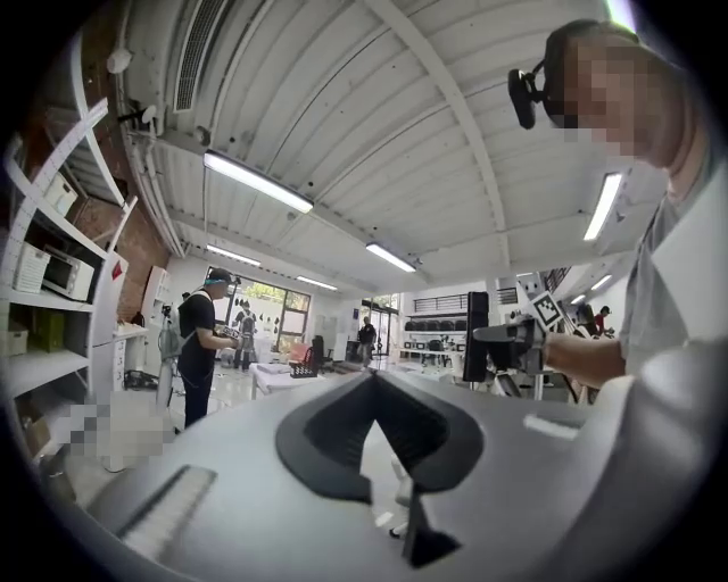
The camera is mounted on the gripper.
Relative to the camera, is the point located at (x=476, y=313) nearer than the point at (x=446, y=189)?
yes
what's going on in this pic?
A fisheye view of a bright workshop with white shelving on the left, a person wearing head-mounted gear close by on the right, and several other people further back.
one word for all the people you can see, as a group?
People
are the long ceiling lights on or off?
The long ceiling lights are on.
